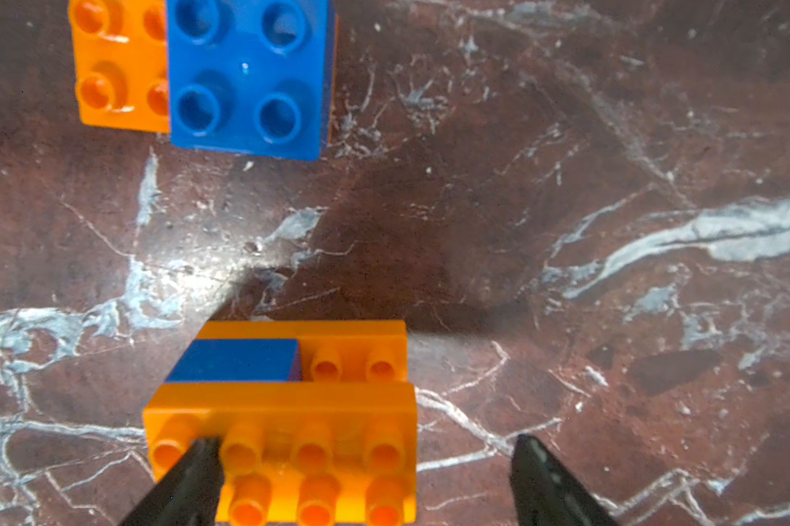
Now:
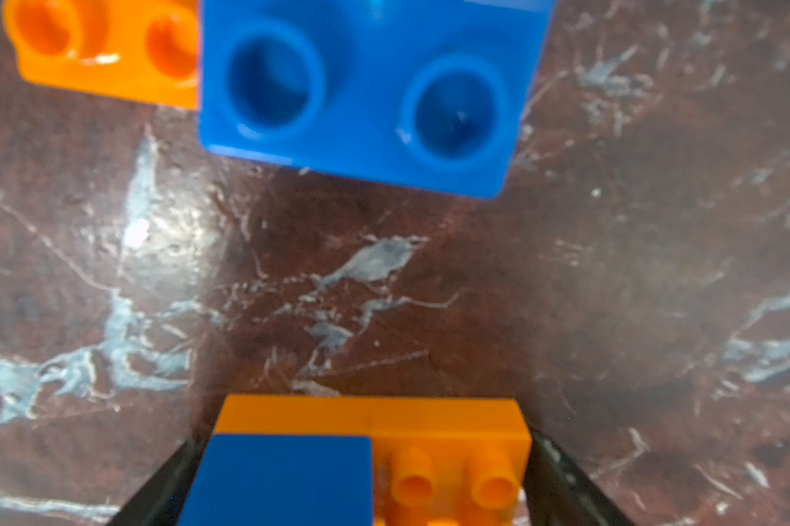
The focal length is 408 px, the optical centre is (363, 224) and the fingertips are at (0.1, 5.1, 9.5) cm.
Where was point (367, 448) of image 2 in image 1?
[294, 345]
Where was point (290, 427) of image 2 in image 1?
[245, 335]
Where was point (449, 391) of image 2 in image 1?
[358, 316]
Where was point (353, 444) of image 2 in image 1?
[285, 343]
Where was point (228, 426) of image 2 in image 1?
[204, 335]
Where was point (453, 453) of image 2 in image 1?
[353, 348]
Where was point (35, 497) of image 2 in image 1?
[77, 422]
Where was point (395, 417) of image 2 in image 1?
[315, 328]
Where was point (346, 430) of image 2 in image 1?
[281, 336]
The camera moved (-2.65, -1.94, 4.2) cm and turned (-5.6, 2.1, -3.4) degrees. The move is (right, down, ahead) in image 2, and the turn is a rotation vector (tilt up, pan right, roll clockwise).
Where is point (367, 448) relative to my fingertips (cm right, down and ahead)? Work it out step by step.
In image 1: (294, 345)
Lens distortion: small
With the camera's turn undone = (294, 345) rotated by (5.6, -2.1, 3.4) degrees = (275, 299)
Shift in y = 299 - 448 = -149 px
Pixels from centre = 299 - 224 = 75 px
Depth = (focal length * move down - pixels from centre * move ahead) / shift = (408 * (-1.94) - 75 * 4.2) / (-149) = (-791.52 - 315) / (-149) = -1106.52 / (-149) = 7.4 cm
Right of the camera ≈ 0.1 cm
Down from the camera ≈ 3.8 cm
From the fingertips = (right, down, depth) - fingertips = (0.1, 3.8, 7.4) - (0.1, 5.1, 9.5) = (0.0, -1.3, -2.1) cm
Is that point where the fingertips would close? no
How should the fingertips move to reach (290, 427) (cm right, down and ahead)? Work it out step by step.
In image 1: (245, 335)
Lens distortion: small
With the camera's turn undone = (245, 335) rotated by (5.6, -2.1, 3.4) degrees = (226, 287)
Shift in y = 287 - 427 = -140 px
Pixels from centre = 287 - 224 = 63 px
Depth = (focal length * move down - pixels from centre * move ahead) / shift = (408 * (-1.94) - 63 * 4.2) / (-140) = (-791.52 - 264.6) / (-140) = -1056.12 / (-140) = 7.5 cm
Right of the camera ≈ -1.4 cm
Down from the camera ≈ 3.5 cm
From the fingertips = (right, down, depth) - fingertips = (-1.4, 3.5, 7.5) - (0.1, 5.1, 9.5) = (-1.5, -1.6, -2.0) cm
Is that point where the fingertips would close? no
